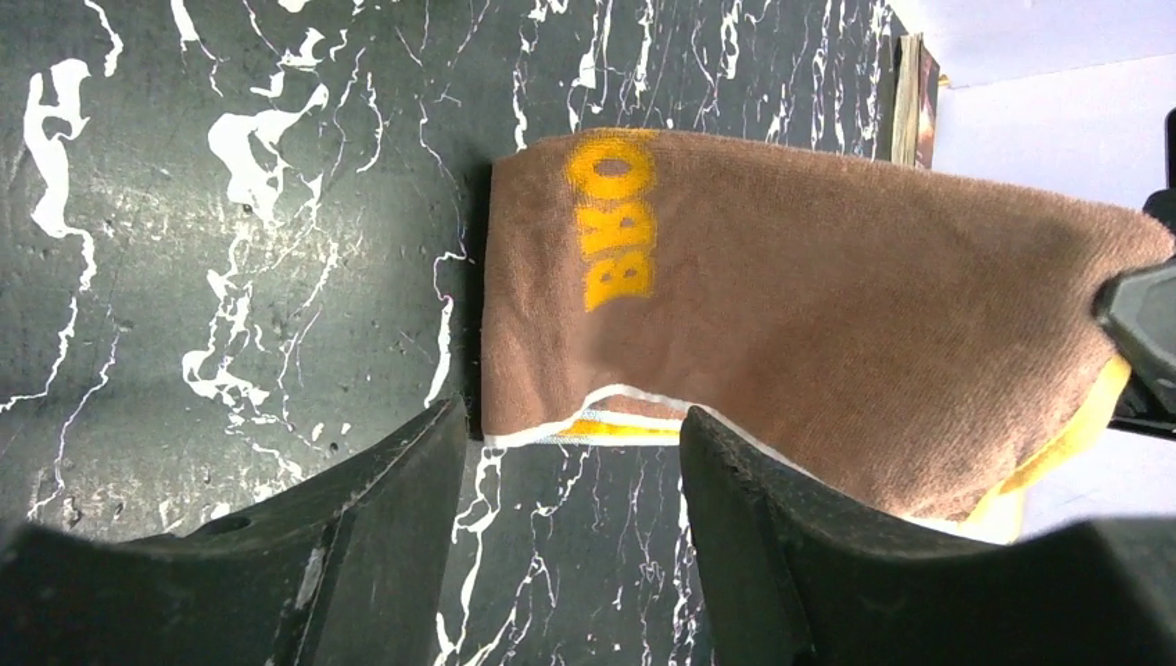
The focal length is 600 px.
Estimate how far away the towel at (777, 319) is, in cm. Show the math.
Actual size ≈ 23.7 cm
Opposite edges: (486, 269), (1125, 379)
Size in the image = sqrt((1125 - 486)^2 + (379 - 269)^2) = 648 px
Distance from the camera = focal length * actual size / size in the image = 600 * 23.7 / 648 = 21.9 cm
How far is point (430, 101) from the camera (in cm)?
26.0
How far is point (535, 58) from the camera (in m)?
0.301
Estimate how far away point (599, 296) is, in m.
0.263
